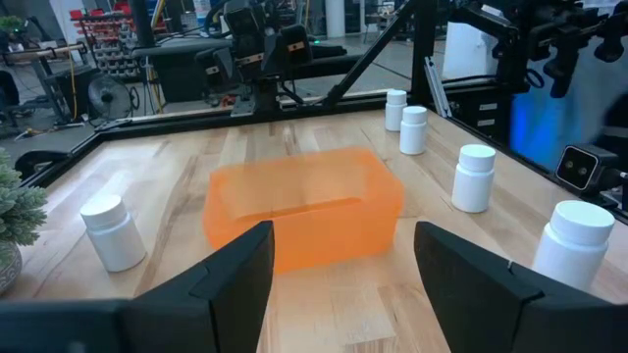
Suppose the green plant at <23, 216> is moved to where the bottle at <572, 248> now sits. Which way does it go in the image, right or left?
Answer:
right
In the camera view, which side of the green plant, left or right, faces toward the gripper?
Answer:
right
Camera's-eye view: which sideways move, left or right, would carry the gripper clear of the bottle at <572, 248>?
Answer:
left
